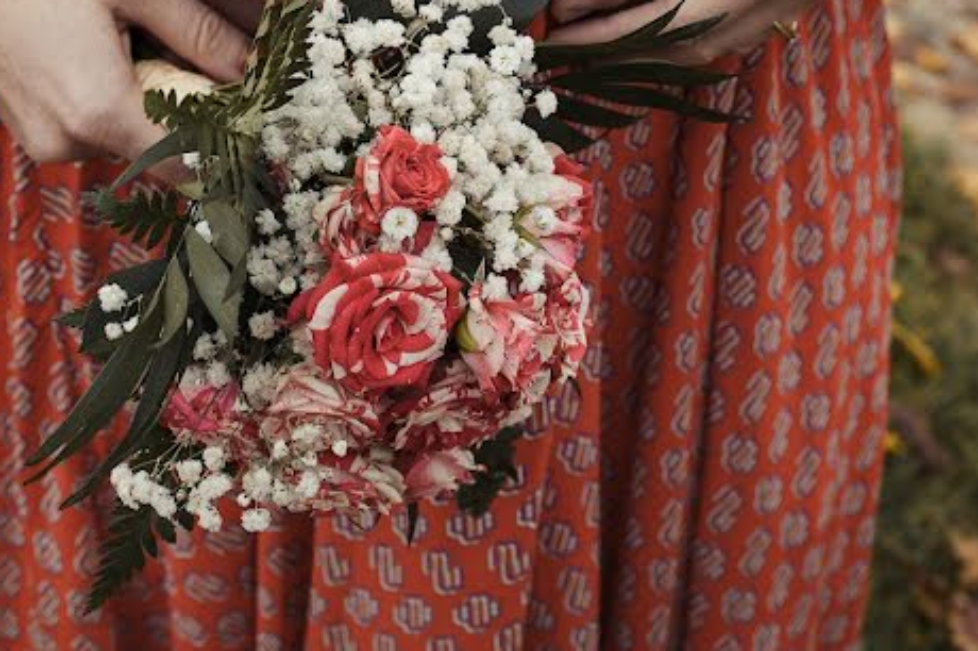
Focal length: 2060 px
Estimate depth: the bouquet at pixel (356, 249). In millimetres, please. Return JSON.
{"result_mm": 709}
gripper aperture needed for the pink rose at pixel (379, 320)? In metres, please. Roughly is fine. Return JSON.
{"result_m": 0.06}
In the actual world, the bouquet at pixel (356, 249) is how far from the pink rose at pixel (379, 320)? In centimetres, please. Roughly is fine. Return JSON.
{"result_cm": 3}
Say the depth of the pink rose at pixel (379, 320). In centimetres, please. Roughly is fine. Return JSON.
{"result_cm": 70}
